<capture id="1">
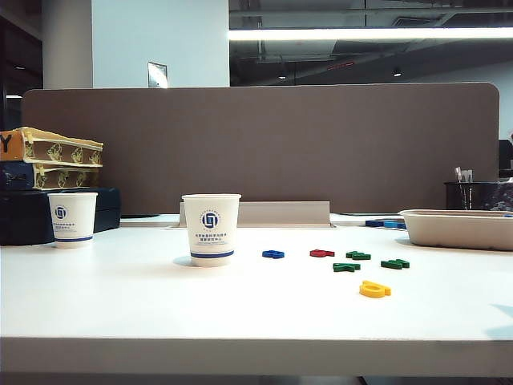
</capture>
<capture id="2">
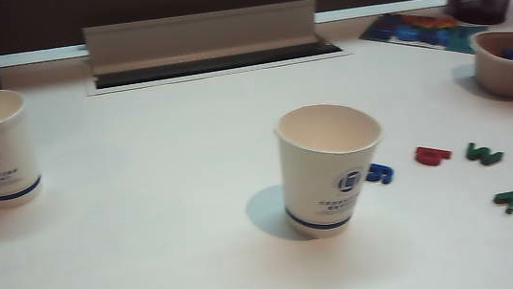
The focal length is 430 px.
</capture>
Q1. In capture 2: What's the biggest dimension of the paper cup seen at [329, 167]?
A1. 0.100m

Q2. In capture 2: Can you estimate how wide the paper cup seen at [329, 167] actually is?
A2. 0.063m

